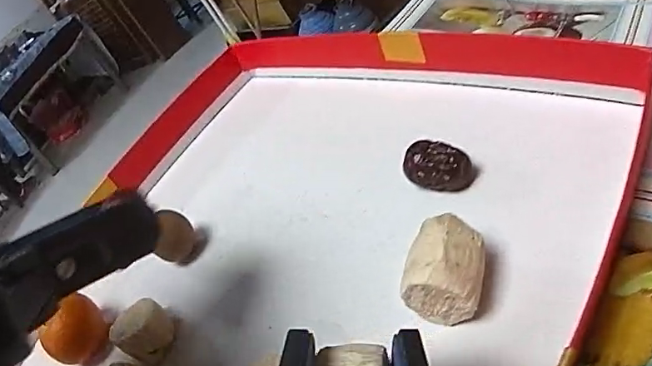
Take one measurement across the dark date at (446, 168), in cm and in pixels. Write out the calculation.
Real span ≈ 2.9 cm
Edge pixels: (404, 158), (476, 176)
Apparent span = √((476 − 404)² + (176 − 158)²) = 74 px
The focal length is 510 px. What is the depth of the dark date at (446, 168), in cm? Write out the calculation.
Depth = focal length × real span ÷ apparent span = 510 × 2.9 ÷ 74 = 20.0 cm
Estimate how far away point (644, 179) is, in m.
0.17
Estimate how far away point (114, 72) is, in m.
3.47
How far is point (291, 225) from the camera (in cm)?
22.4
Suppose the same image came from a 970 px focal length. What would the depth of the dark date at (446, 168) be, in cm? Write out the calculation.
Depth = focal length × real span ÷ apparent span = 970 × 2.9 ÷ 74 = 38.0 cm
